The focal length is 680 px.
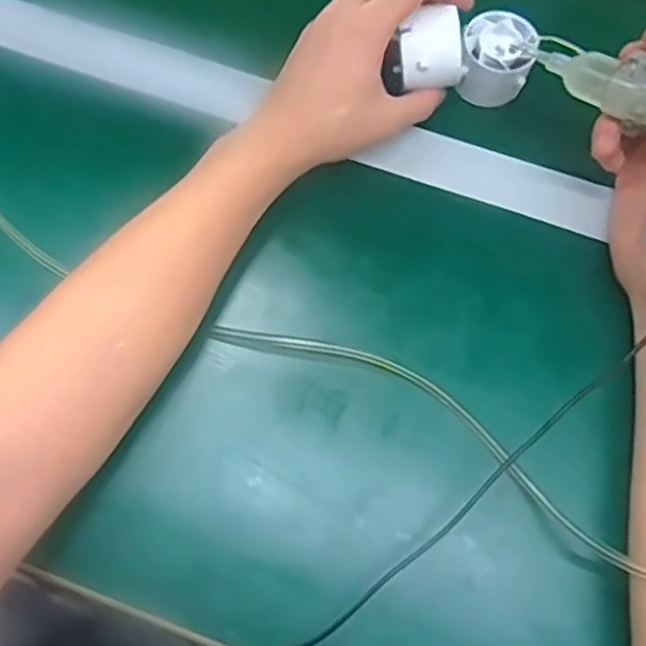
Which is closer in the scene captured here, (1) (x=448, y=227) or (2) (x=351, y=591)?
(2) (x=351, y=591)

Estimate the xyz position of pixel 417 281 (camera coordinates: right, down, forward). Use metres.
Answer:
(0.056, -0.025, 0.418)

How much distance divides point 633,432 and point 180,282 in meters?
0.26

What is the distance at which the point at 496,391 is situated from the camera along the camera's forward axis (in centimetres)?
40.4

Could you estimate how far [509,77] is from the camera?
0.46 m

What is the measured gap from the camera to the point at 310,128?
39.0 centimetres

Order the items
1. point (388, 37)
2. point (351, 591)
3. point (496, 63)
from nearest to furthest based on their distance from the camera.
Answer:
point (351, 591) → point (388, 37) → point (496, 63)

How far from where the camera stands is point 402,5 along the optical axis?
0.40 m

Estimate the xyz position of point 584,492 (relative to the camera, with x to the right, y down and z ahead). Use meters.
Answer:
(0.142, 0.093, 0.383)

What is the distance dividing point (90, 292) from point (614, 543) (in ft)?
1.02

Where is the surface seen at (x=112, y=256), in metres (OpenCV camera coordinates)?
(-0.117, -0.036, 0.365)

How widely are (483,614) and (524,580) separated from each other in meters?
0.03

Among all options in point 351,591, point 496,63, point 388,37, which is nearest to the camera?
point 351,591

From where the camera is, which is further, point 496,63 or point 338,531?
point 496,63

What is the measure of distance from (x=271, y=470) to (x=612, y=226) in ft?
0.84

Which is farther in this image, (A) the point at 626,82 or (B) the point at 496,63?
(B) the point at 496,63

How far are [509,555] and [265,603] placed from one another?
0.444 ft

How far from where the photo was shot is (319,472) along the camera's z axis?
15.38 inches

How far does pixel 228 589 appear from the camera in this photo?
0.37m

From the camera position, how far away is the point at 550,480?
1.265ft

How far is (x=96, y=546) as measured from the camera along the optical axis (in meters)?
0.37

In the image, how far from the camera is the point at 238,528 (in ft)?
1.25

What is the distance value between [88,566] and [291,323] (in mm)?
180
